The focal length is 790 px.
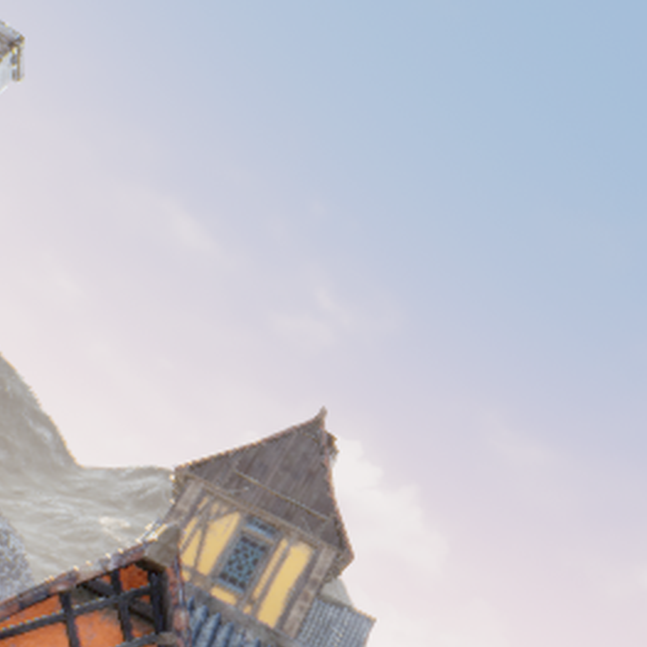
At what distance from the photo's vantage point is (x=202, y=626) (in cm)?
951

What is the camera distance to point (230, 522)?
66.1 feet

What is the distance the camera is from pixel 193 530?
19.9 meters

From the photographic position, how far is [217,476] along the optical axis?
20734 millimetres

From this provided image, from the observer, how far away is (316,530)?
2045cm

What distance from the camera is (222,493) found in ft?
66.9

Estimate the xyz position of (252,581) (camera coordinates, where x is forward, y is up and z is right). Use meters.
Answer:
(19.60, -6.40, -1.52)

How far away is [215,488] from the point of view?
20.5 m

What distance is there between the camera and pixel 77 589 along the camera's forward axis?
7142 mm

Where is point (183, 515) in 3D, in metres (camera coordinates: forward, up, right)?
(20.09, -4.81, -3.19)

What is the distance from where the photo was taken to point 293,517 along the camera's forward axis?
2052 centimetres

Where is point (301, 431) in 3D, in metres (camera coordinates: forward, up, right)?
(21.55, -3.01, -0.36)
